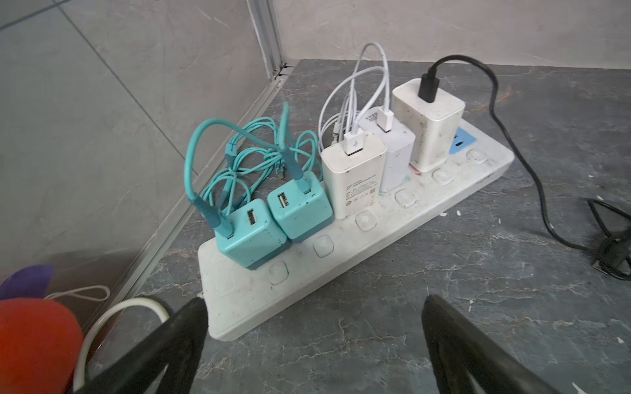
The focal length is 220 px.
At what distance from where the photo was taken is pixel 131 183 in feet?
0.902

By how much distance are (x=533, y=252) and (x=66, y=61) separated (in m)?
0.446

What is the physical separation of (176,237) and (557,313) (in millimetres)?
344

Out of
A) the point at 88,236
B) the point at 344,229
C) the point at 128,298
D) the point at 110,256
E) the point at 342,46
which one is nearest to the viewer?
the point at 344,229

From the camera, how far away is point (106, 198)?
0.253m

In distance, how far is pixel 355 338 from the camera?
17.0 centimetres

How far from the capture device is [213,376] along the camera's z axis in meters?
0.171

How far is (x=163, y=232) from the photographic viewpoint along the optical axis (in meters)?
0.312

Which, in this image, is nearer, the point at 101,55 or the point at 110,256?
the point at 101,55

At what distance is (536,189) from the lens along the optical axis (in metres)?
0.216

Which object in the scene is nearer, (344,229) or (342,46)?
(344,229)

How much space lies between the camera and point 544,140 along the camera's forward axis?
0.246 meters

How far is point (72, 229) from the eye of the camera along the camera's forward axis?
0.231 meters

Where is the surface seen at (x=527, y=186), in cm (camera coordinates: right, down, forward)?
(21.0, 0.0, 21.9)

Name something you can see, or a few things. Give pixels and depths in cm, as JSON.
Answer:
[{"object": "white power strip", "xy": [341, 261], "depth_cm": 17.8}]

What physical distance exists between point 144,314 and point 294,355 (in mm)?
147

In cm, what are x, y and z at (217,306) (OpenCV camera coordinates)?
(-7.7, 8.7, 17.1)

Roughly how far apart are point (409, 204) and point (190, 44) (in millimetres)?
352
